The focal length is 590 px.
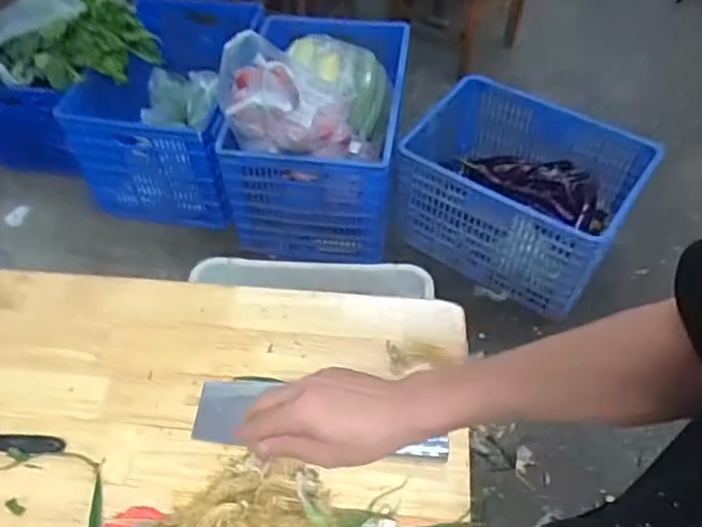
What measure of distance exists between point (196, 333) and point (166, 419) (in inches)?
5.16

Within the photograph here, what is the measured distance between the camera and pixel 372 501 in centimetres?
67.9

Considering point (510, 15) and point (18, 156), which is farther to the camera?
point (510, 15)

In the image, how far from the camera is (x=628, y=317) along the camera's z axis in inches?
17.23

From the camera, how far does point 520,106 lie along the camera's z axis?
5.892 ft

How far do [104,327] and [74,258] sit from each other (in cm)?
121.9

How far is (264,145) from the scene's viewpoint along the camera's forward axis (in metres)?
1.575

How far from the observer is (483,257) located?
1.722 metres

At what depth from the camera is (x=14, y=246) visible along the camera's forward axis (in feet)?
6.620

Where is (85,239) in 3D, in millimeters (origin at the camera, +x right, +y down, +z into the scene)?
(-847, -75, 1859)

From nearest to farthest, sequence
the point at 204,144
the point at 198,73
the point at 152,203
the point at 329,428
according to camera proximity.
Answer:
1. the point at 329,428
2. the point at 204,144
3. the point at 152,203
4. the point at 198,73

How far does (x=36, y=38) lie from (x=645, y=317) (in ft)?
6.515

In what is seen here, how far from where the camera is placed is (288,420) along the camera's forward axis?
0.471 meters

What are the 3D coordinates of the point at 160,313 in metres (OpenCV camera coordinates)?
(-0.277, 0.073, 0.845)

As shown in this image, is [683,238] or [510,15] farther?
[510,15]

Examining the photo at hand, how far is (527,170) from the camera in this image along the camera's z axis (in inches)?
73.38

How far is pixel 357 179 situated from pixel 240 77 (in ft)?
1.507

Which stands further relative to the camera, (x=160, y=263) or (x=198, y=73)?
(x=198, y=73)

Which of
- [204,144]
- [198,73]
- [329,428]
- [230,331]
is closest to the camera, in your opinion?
[329,428]

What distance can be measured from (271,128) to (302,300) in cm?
81.8

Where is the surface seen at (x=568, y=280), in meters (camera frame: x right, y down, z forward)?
(0.569, 0.047, 1.590)

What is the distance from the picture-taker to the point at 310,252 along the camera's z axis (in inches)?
72.69

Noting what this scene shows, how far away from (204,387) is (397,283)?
77.9 centimetres
